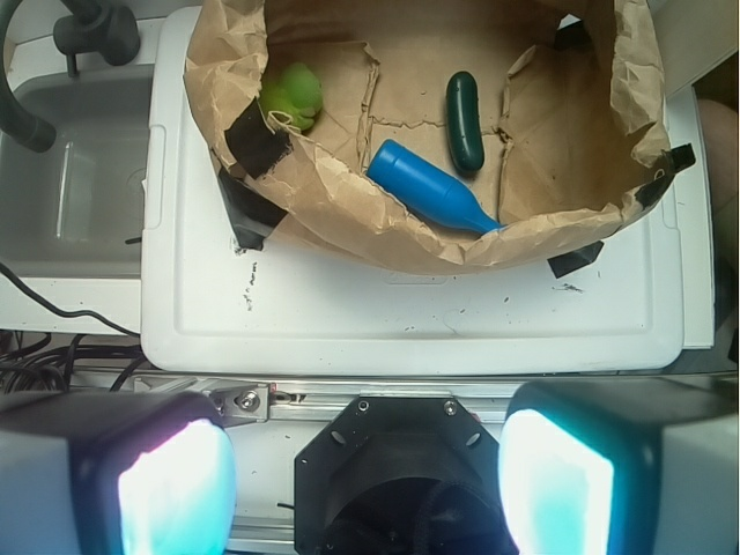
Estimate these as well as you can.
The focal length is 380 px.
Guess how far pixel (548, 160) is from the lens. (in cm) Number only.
28.1
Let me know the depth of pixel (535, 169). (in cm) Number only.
28.0
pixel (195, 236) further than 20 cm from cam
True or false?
true
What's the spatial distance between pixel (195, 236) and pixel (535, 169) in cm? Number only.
26.2
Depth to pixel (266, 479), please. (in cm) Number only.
27.6
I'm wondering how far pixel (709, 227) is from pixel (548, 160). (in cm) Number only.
14.5
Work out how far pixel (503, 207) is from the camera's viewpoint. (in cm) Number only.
27.7
